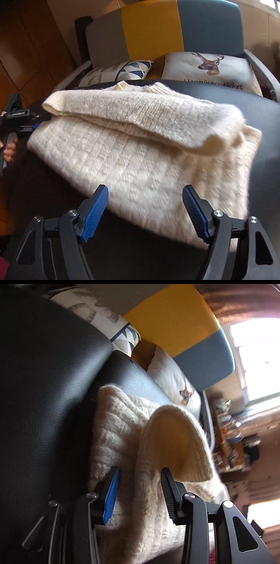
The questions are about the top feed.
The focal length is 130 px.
Input: From this vantage point, how far off is the point at <107, 255>?
A) 0.09 meters
B) 0.13 meters
Output: B
Input: The point at <68, 215> — depth?
A) 0.03 meters
B) 0.07 meters
Output: B
Input: I'm wondering how far the point at <107, 255> is from the point at <40, 171>.
A) 0.27 meters
B) 0.12 meters
C) 0.18 meters
D) 0.08 meters
Output: A
Input: depth from camera for the point at <173, 242>
A) 0.08 meters
B) 0.13 meters
C) 0.05 meters
Output: B
